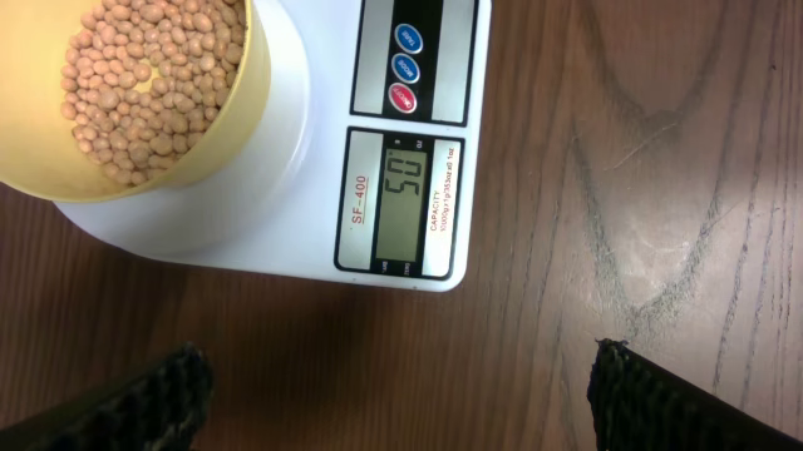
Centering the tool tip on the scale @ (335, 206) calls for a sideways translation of 3.2 cm to the left.
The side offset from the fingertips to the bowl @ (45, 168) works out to 14.0 cm to the left.
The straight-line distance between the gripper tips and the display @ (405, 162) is 12.0 cm.
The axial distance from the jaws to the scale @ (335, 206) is 10.8 cm.
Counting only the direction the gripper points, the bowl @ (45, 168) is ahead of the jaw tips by 8.1 cm.
